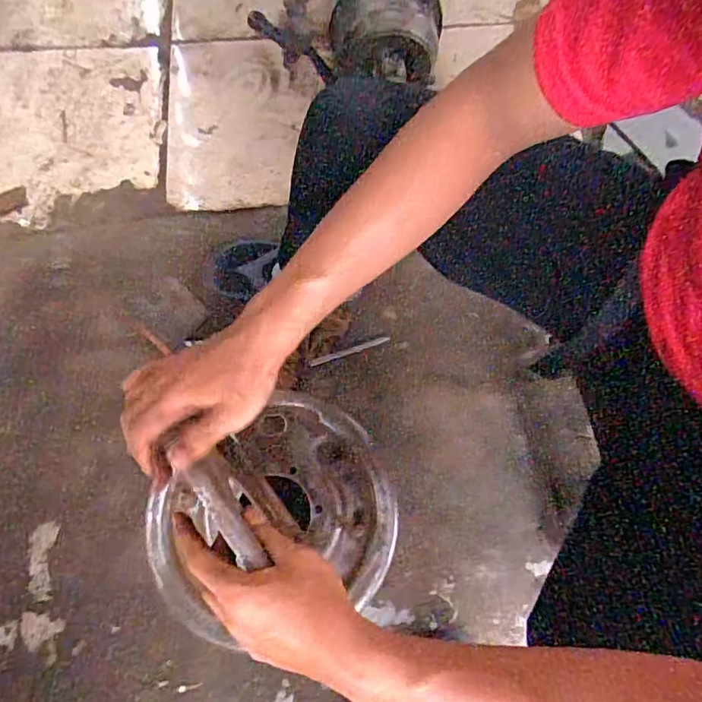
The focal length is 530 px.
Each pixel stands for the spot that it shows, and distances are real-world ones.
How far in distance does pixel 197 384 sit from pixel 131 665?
0.586 m

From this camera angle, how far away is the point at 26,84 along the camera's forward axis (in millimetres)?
1056

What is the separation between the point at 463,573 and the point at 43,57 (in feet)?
4.124

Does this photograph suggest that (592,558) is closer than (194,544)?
No

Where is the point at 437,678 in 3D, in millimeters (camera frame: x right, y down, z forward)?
(50, 188, 303)

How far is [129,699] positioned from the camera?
0.738 meters

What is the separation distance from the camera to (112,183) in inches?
39.52

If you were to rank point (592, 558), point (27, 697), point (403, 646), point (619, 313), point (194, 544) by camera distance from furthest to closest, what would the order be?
point (27, 697) > point (619, 313) > point (592, 558) > point (194, 544) > point (403, 646)

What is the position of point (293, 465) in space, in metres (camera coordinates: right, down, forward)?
(-0.073, 0.146, 0.672)

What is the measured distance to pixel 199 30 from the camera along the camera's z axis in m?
1.116

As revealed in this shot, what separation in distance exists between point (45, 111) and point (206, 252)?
1.600 ft

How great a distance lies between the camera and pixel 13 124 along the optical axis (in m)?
1.031

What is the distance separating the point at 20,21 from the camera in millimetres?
1108

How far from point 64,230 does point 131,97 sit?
0.308 metres

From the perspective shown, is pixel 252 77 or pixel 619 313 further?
pixel 252 77

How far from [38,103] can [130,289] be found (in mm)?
486

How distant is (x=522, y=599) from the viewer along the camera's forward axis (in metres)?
0.771

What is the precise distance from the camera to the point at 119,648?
75.4 centimetres

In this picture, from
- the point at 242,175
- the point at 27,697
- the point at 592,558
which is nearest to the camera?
the point at 592,558

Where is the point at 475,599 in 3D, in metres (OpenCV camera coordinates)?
(0.183, 0.365, 0.775)

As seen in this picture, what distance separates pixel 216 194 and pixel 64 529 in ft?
2.036

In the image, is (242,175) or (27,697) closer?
(27,697)

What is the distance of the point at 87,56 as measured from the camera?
106.3cm
